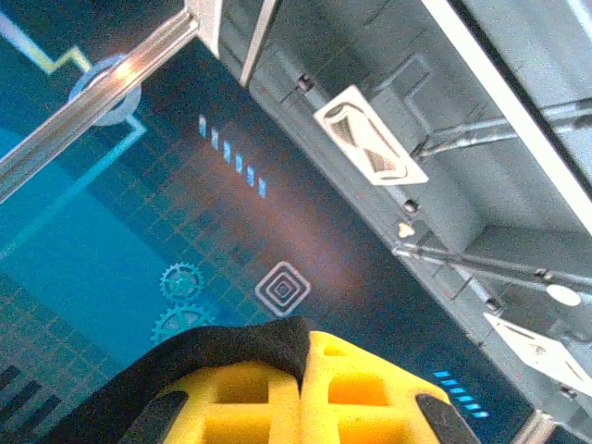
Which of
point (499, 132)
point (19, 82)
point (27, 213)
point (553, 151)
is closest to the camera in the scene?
point (19, 82)

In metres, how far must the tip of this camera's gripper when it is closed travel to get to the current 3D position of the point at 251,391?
0.023

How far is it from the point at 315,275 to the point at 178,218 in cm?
29.4

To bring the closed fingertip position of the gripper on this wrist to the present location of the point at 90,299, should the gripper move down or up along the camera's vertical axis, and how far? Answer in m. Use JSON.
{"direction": "down", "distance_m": 0.104}

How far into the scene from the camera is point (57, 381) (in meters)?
0.629

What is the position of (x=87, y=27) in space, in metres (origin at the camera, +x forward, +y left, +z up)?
(0.565, 0.331, 0.308)

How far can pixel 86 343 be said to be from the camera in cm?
63.8

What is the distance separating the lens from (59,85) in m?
0.562

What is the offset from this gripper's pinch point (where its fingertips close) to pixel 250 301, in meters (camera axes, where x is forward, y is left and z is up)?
(0.619, 0.092, -0.123)

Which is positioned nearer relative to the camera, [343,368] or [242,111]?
[343,368]

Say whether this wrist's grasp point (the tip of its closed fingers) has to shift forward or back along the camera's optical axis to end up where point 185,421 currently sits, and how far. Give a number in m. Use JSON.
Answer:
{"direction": "back", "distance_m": 0.037}

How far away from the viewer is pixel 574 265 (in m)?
2.870

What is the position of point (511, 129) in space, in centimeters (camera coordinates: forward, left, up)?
(198.4, -119.6, 51.4)

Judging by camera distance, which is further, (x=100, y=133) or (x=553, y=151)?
(x=553, y=151)

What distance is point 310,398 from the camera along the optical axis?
62 millimetres

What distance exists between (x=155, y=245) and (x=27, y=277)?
21.4 centimetres

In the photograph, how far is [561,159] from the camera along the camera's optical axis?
1.590 metres

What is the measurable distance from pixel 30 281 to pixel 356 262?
1.980 ft

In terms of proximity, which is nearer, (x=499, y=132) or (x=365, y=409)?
(x=365, y=409)

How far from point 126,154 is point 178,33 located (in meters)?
0.230

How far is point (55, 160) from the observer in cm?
60.7

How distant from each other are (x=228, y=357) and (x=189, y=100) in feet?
2.163

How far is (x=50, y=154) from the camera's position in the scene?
1.958ft

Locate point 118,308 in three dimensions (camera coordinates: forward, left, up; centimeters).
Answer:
(64.9, 32.1, -15.8)

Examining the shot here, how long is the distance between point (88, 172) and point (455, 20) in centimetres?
146.1

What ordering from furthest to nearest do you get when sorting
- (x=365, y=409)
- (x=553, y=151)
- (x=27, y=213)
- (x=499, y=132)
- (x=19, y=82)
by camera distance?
(x=499, y=132) → (x=553, y=151) → (x=27, y=213) → (x=19, y=82) → (x=365, y=409)

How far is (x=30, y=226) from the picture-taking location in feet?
1.980
